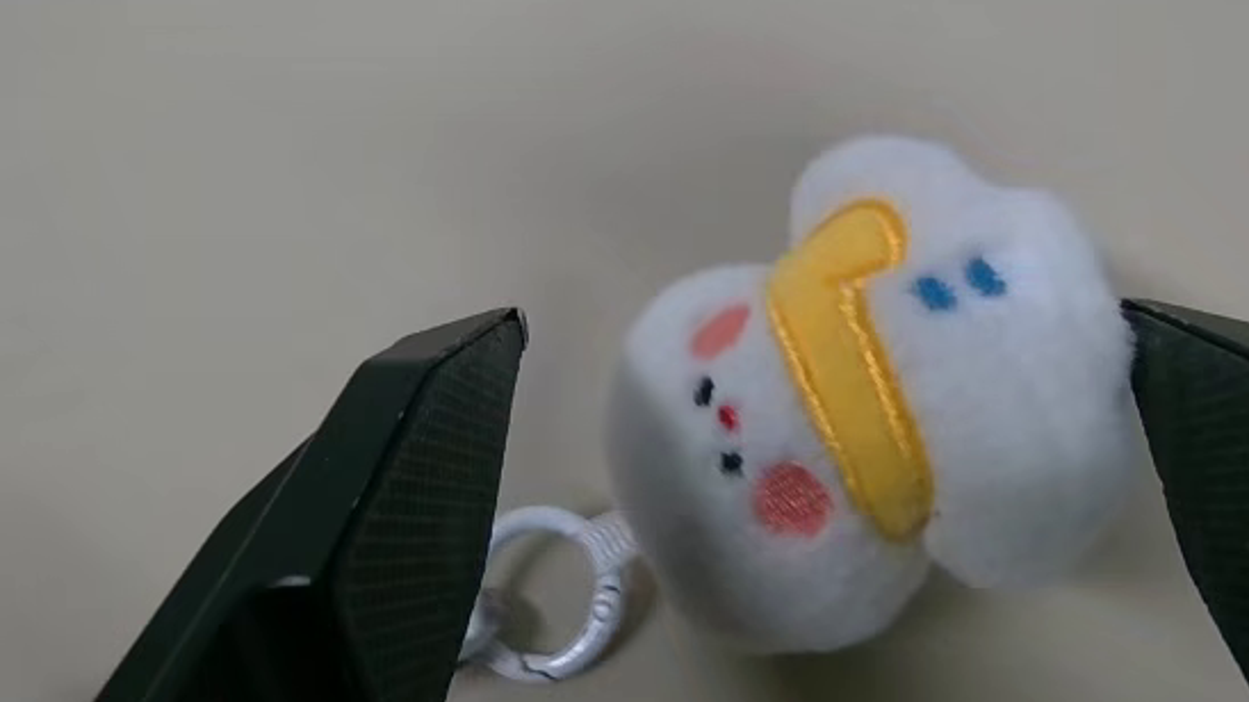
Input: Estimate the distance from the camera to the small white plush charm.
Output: Depth: 4 inches.
